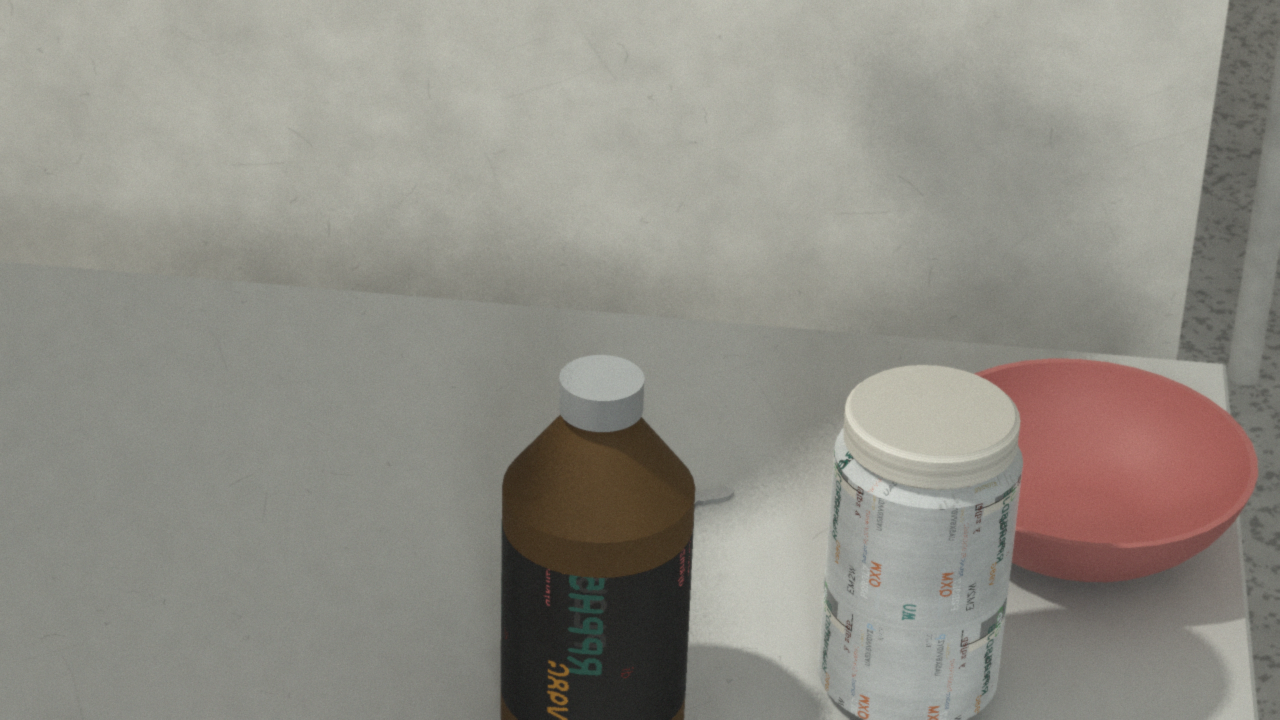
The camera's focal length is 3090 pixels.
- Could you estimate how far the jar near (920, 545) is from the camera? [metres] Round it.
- 1.1 meters.
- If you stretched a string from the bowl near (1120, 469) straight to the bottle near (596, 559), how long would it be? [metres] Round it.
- 0.3 meters.
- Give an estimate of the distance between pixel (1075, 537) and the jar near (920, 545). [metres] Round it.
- 0.2 meters.
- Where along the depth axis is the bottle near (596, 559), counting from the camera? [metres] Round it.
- 1.1 meters.
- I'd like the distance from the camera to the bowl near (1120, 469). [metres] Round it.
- 1.3 meters.
